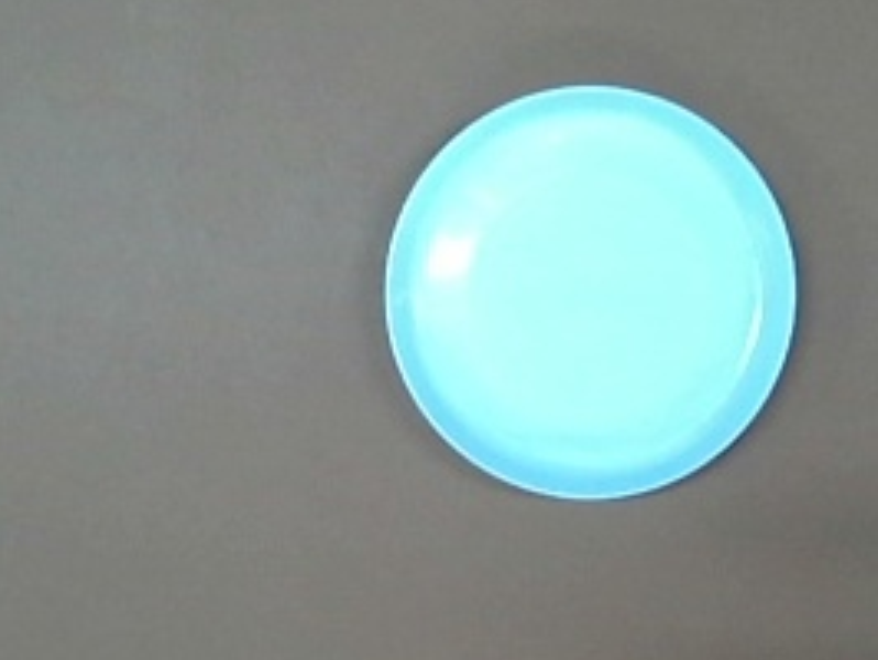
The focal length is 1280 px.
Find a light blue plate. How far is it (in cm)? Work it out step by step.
Position in the image: (592, 255)
Endpoints: (590, 87), (590, 496)
Size in the image = 496 - 87 = 409 px
True size: about 18.5 cm
Distance = focal length * true size / size in the image = 1280 * 18.5 / 409 = 57.9 cm
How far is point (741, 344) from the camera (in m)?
0.590
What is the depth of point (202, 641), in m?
0.610
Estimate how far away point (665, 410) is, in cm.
59.5
